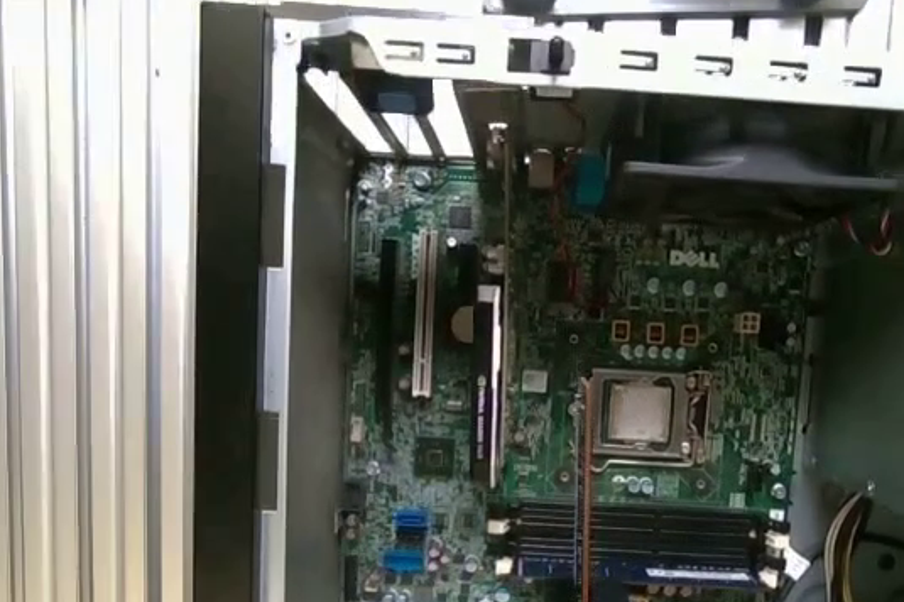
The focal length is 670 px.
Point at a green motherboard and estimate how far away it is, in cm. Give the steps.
Position in the image: (690, 310)
Endpoints: (348, 383), (797, 406)
Span in the image = √((797 - 348)² + (406 - 383)²) = 450 px
Actual span ≈ 24.5 cm
Distance = focal length · actual span / span in the image = 670 · 24.5 / 450 = 36.5 cm
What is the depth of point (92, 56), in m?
0.358
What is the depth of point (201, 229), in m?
0.201
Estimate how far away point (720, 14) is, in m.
0.354
